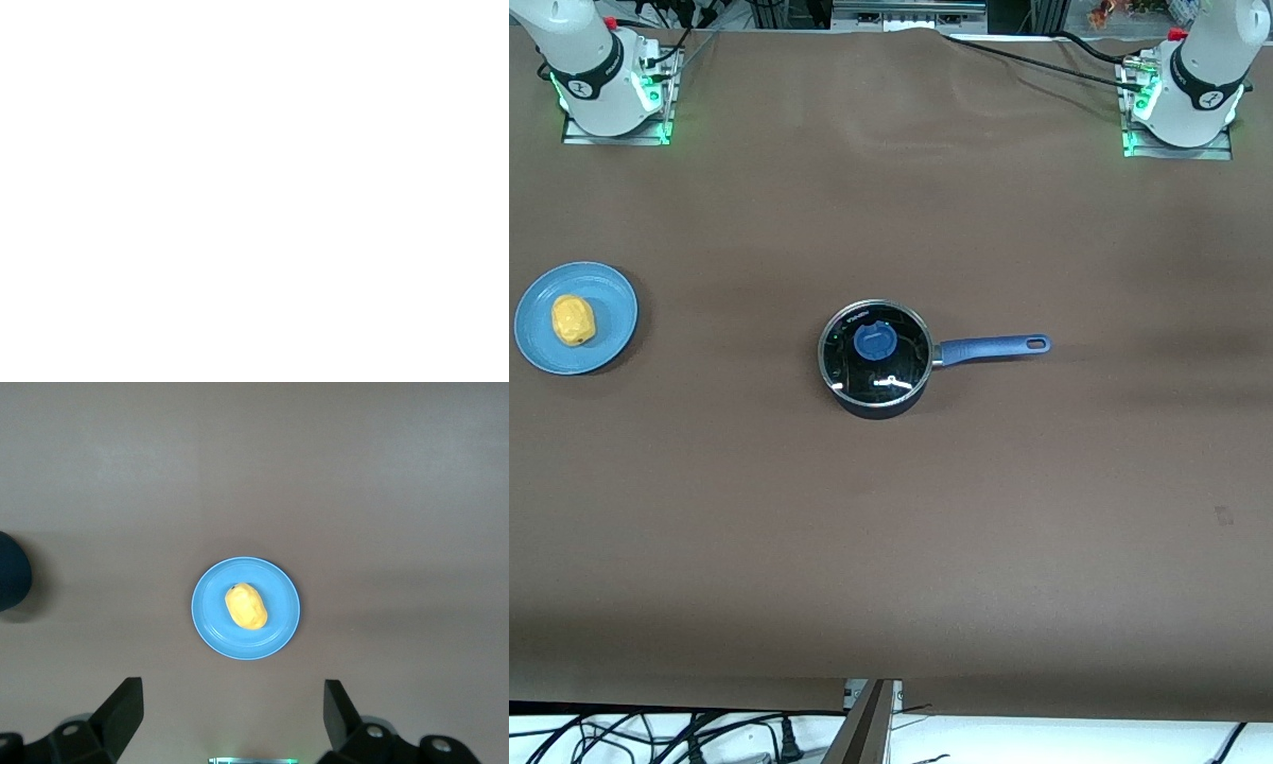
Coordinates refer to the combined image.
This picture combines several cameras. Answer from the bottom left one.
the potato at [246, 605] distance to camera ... 20.8 inches
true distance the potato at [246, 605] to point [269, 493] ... 7.9 inches
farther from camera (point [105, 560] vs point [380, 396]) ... point [105, 560]
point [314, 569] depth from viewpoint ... 21.9 inches
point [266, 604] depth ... 22.3 inches
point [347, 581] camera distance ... 22.0 inches
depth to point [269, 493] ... 21.1 inches
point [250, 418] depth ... 20.1 inches
